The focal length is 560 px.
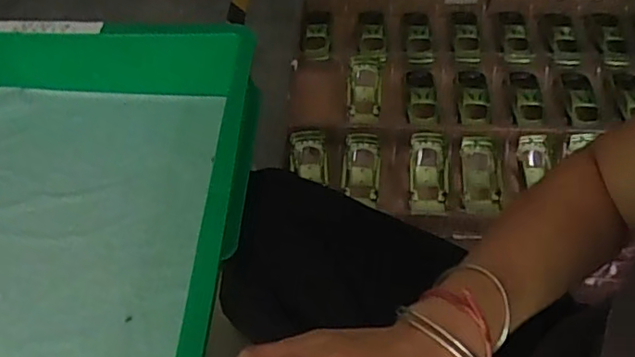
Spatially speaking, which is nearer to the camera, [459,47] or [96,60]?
[96,60]

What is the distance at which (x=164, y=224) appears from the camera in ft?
1.508

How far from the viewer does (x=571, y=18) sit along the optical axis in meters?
0.932

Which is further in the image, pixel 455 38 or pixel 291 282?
pixel 455 38

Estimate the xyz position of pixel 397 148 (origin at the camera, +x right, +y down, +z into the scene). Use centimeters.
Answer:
(11.7, -4.4, 82.1)

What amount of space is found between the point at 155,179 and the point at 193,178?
1.37 inches

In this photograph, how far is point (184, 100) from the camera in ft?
1.715

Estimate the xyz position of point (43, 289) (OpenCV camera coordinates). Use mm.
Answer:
(-208, 84, 430)

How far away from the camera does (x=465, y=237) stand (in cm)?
75.9

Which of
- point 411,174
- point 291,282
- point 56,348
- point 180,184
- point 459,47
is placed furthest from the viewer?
point 459,47

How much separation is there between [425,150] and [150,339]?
513 mm

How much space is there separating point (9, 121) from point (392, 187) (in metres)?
0.512

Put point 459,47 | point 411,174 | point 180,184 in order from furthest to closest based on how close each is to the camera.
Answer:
point 459,47, point 411,174, point 180,184

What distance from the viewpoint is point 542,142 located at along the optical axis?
791mm

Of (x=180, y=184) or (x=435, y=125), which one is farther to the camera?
(x=435, y=125)

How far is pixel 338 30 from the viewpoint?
97.2 cm

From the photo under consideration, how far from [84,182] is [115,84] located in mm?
101

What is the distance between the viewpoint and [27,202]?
47.6 centimetres

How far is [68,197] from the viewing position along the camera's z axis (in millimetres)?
477

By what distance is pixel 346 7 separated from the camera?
3.285 feet

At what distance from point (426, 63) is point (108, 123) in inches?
22.19

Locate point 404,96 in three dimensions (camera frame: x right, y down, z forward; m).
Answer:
(0.136, -0.129, 0.880)

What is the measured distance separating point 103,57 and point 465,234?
49.7 cm
